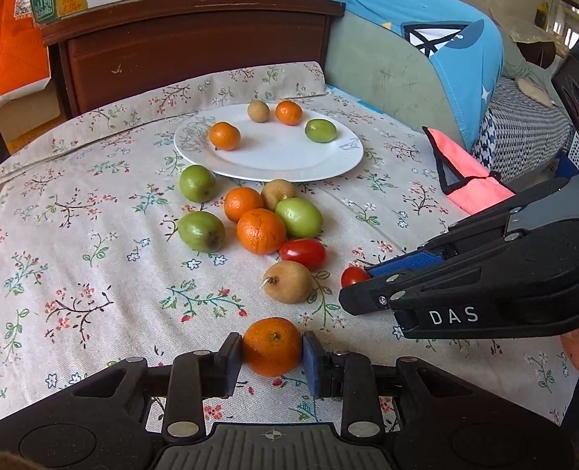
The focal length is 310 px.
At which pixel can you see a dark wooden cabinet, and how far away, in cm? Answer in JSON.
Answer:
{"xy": [191, 50], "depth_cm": 37.6}

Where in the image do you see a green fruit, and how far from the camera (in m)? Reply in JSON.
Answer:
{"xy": [320, 129], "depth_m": 0.326}

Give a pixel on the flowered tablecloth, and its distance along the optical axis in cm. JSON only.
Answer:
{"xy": [88, 227], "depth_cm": 22.0}

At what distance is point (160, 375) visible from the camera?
83 mm

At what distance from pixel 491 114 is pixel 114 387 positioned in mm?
575

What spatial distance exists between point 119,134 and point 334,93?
362mm

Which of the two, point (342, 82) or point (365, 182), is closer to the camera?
point (365, 182)

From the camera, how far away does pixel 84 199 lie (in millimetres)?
244

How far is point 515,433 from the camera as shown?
45mm

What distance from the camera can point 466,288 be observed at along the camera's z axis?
8.7 centimetres

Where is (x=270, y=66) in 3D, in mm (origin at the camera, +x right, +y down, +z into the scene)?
(-28, -276, 448)

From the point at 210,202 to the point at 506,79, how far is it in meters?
1.733

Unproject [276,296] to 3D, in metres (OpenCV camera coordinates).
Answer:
(-0.008, 0.036, 0.179)

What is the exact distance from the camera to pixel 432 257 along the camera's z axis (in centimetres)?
16.3

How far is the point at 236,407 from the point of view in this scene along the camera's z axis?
0.459 ft

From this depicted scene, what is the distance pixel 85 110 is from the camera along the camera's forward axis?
1.099 ft

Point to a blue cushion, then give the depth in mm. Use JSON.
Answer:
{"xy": [439, 33], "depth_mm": 340}

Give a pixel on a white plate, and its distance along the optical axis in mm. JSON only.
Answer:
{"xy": [274, 157], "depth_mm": 304}

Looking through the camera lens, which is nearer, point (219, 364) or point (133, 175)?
point (219, 364)

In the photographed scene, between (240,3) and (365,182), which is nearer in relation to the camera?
(365,182)

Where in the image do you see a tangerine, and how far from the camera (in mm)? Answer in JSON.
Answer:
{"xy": [271, 341], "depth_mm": 134}

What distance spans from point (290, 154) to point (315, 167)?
0.125 ft

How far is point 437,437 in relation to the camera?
5.1cm
